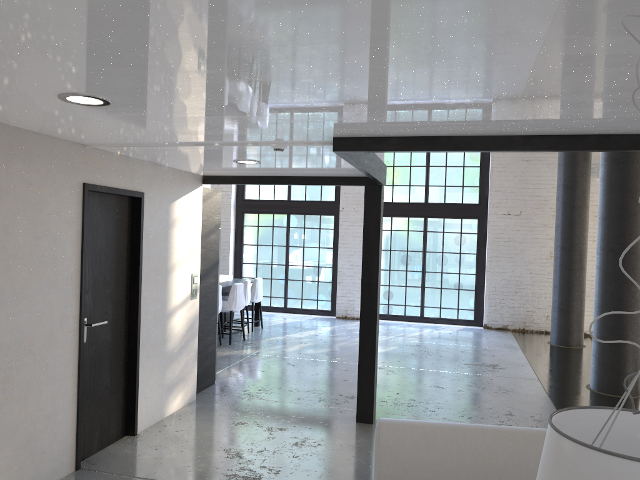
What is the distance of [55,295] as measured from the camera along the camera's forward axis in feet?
11.9

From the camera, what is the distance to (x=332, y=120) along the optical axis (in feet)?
9.16

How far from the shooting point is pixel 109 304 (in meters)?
4.30

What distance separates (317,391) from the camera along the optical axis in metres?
6.11

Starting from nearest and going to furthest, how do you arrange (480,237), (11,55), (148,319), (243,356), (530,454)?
(11,55) < (530,454) < (148,319) < (243,356) < (480,237)

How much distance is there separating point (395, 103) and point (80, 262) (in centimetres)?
258

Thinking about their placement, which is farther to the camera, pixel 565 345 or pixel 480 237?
pixel 480 237

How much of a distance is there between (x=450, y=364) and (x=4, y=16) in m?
7.08

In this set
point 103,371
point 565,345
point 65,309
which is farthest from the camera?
point 565,345

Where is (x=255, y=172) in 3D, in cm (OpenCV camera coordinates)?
(-60, -71, 515)

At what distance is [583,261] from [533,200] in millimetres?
1883

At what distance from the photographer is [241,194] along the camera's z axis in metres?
12.6

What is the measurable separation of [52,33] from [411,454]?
228cm

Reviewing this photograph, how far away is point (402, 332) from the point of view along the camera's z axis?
10.2 metres

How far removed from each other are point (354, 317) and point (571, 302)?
4263 mm

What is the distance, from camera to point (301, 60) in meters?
1.86

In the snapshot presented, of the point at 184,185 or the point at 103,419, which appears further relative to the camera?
the point at 184,185

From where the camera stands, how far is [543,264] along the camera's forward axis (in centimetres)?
1078

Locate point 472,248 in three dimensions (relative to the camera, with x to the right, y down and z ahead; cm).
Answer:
(315, 0, 1141)

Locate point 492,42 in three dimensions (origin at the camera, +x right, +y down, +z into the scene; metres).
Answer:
(0.51, -0.61, 1.63)

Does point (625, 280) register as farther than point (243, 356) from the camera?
No

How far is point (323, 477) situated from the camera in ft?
12.9

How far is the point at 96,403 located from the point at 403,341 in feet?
19.8
